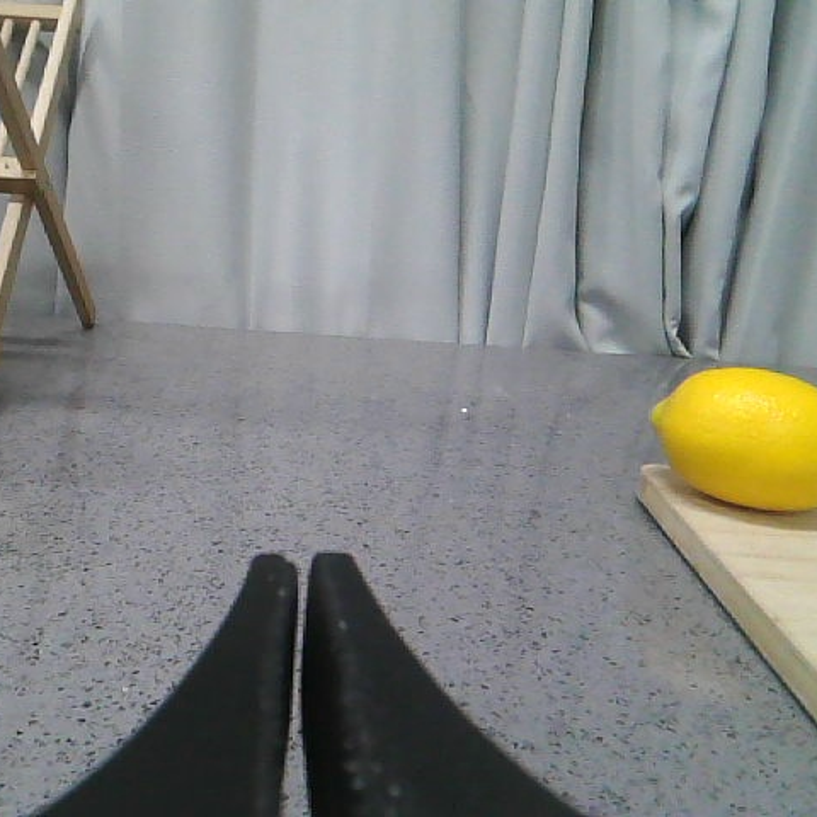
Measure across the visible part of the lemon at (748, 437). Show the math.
Real size: about 6.3 cm
Endpoints: (748, 368), (748, 506)
Size in the image = 506 - 368 = 138 px
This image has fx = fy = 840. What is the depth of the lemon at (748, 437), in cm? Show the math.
Depth = focal length * real size / size in the image = 840 * 6.3 / 138 = 38.3 cm
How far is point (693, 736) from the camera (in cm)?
26.6
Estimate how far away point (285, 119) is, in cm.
77.1
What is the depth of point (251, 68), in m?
0.754
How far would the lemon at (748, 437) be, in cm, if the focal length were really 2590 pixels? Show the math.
Depth = focal length * real size / size in the image = 2590 * 6.3 / 138 = 118.2 cm
